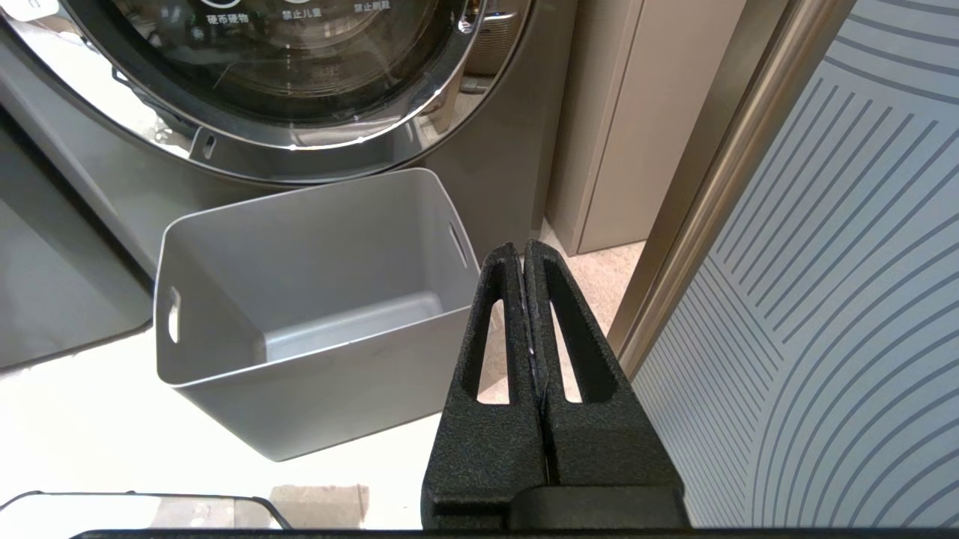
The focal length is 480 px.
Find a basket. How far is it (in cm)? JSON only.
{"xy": [299, 405], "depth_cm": 58.6}
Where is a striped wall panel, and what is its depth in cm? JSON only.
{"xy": [824, 315], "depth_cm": 31.1}
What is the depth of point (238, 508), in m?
0.66
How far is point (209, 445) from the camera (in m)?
0.73
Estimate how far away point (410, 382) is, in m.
0.63
